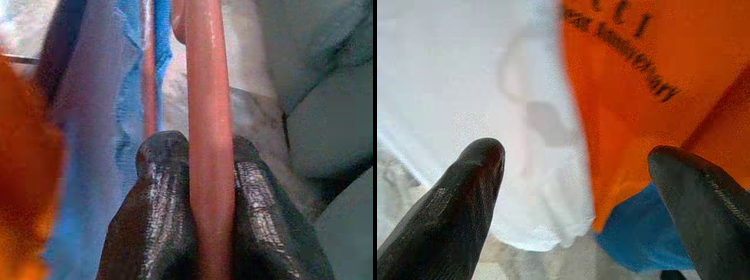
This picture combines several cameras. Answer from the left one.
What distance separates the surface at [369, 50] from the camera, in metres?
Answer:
The camera is 0.596 metres from the surface at [369, 50].
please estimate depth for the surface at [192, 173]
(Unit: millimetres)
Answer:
The camera is 69 millimetres from the surface at [192, 173].
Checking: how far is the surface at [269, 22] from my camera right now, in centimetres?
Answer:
Somewhere near 93.6 centimetres.
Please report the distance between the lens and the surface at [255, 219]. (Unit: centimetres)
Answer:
6.2 centimetres, roughly.
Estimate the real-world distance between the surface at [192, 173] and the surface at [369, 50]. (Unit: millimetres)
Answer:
~627 millimetres
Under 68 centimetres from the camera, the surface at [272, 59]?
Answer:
No
